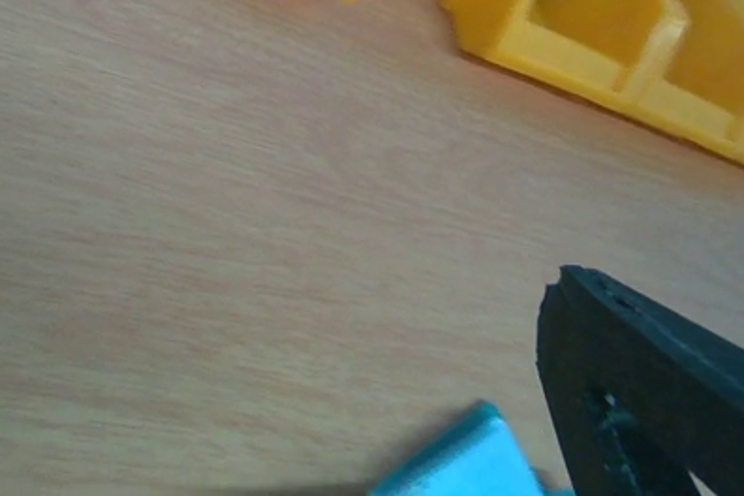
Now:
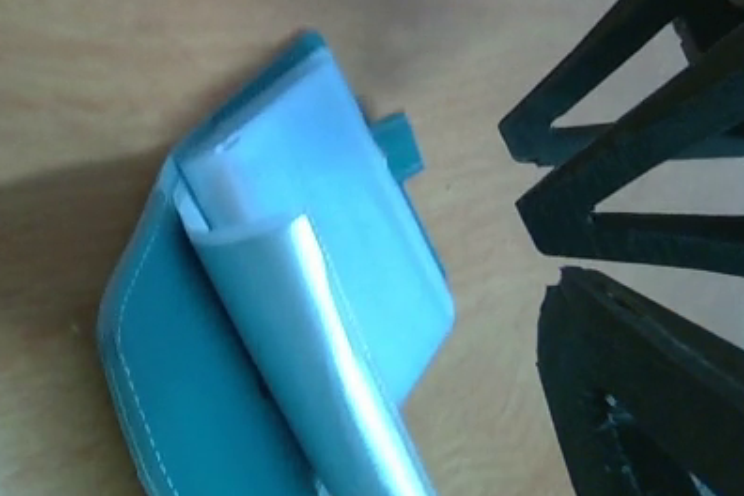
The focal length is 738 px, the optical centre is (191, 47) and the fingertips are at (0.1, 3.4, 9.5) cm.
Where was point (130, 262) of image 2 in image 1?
out of view
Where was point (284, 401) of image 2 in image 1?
out of view
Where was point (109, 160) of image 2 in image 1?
[330, 485]
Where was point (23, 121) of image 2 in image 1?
[274, 442]
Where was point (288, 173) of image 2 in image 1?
out of view
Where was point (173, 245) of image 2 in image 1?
out of view
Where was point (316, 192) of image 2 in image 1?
out of view
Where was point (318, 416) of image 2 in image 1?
out of view
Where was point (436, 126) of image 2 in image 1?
out of view
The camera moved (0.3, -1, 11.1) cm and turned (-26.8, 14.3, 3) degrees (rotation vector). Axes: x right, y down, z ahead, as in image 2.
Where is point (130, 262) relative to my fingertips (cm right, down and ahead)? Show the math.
Same point in image 1: out of view, so can't triangulate
Estimated depth ≈ 17.4 cm
Right of the camera = (x - centre x) × depth / focal length = (130 - 191) × 17.4 / 738 = -1.4 cm
Down from the camera = (y - centre y) × depth / focal length = (262 - 47) × 17.4 / 738 = 5.1 cm
From the fingertips = (right, down, depth) - fingertips = (-1.4, 5.1, 17.4) - (0.1, 3.4, 9.5) = (-1.5, 1.7, 7.9) cm
If I closed now, would that point be between the fingertips? no
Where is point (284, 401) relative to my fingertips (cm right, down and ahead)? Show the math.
Same point in image 1: out of view, so can't triangulate
Estimated depth ≈ 17.3 cm
Right of the camera = (x - centre x) × depth / focal length = (284 - 191) × 17.3 / 738 = 2.2 cm
Down from the camera = (y - centre y) × depth / focal length = (401 - 47) × 17.3 / 738 = 8.3 cm
From the fingertips = (right, down, depth) - fingertips = (2.2, 8.3, 17.3) - (0.1, 3.4, 9.5) = (2.1, 4.9, 7.8) cm
If I closed now, would that point be between the fingertips? no
